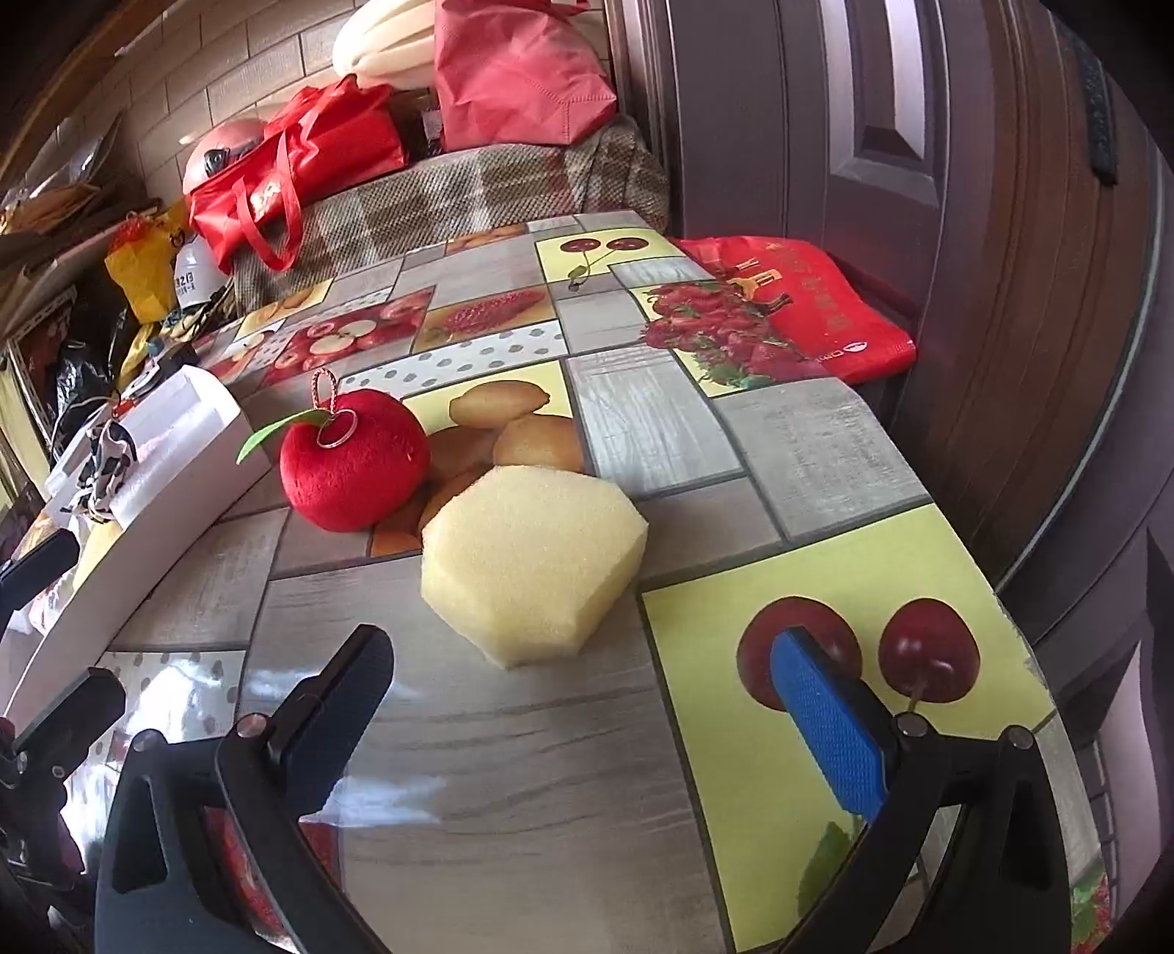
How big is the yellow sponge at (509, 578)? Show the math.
Physical span: about 6.4 cm
Endpoints: (463, 635), (592, 478)
Span in pixels = sqrt((592 - 463)^2 + (635 - 478)^2) = 203 px
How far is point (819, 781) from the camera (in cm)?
9.1
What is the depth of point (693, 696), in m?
0.117
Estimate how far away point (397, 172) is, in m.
0.533
